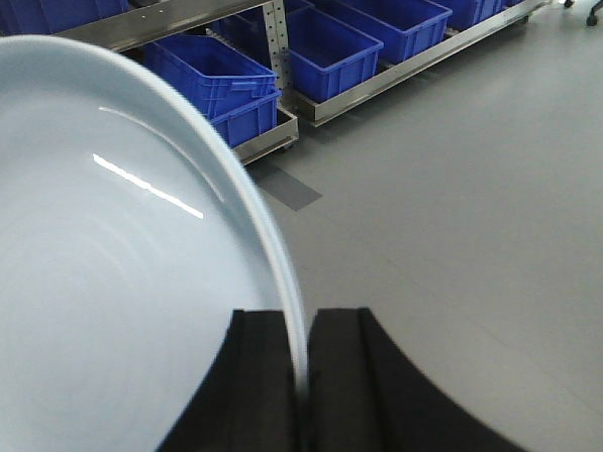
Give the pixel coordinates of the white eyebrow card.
I can't spot any white eyebrow card.

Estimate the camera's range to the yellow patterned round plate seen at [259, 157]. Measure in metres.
There isn't a yellow patterned round plate in this view.

Point to a large pale blue-white plate.
[98, 255]

